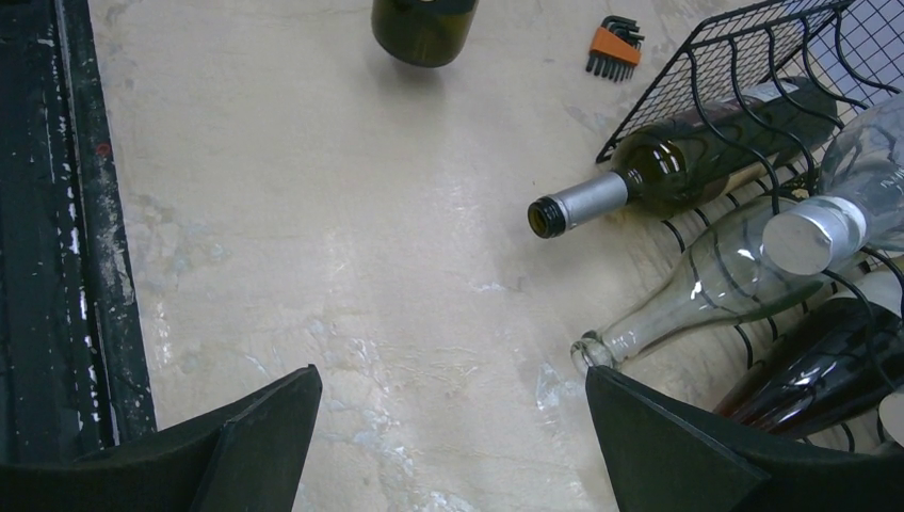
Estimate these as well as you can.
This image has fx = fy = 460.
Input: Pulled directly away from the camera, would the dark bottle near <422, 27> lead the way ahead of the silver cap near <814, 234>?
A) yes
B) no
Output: A) yes
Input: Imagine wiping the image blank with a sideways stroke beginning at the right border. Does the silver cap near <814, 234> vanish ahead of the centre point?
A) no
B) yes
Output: B) yes
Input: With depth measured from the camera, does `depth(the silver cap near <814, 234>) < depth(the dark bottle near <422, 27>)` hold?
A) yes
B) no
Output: A) yes
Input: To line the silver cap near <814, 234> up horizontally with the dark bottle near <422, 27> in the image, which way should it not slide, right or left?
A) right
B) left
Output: A) right
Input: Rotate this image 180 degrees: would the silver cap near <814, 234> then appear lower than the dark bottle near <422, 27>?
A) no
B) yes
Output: A) no
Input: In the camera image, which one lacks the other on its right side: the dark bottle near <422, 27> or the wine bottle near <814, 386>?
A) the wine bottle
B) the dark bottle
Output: A) the wine bottle
